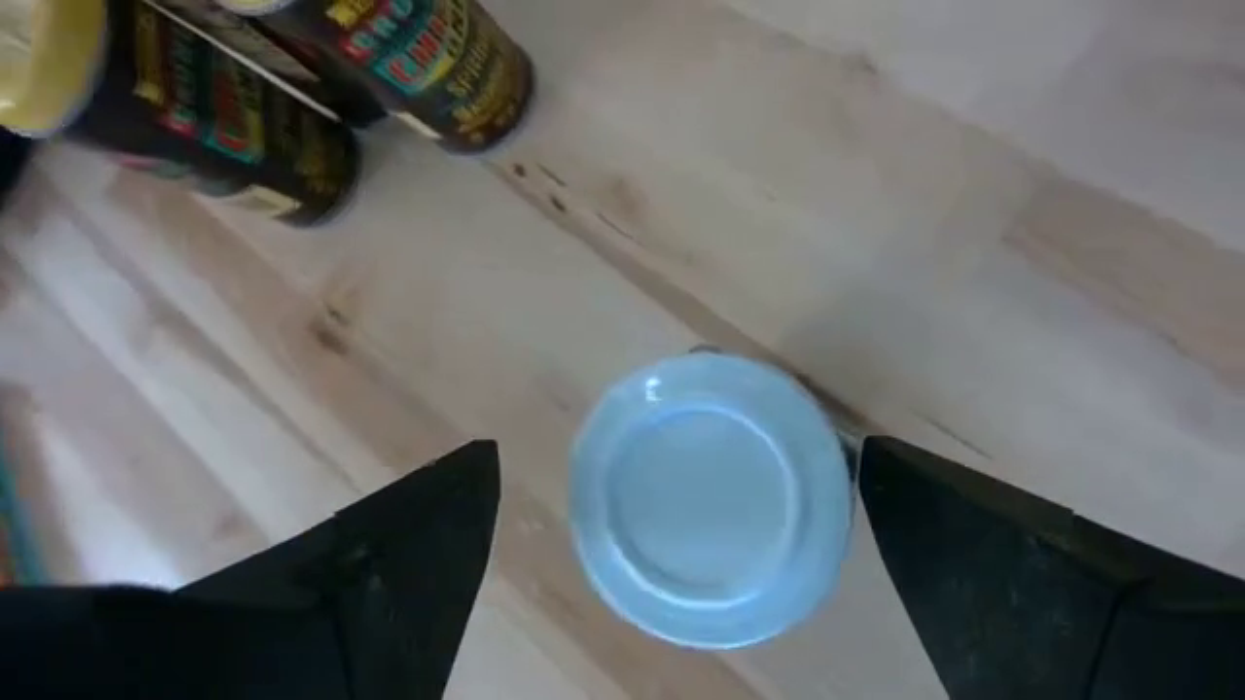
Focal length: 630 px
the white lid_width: 4.3 cm
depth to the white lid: 9.6 cm
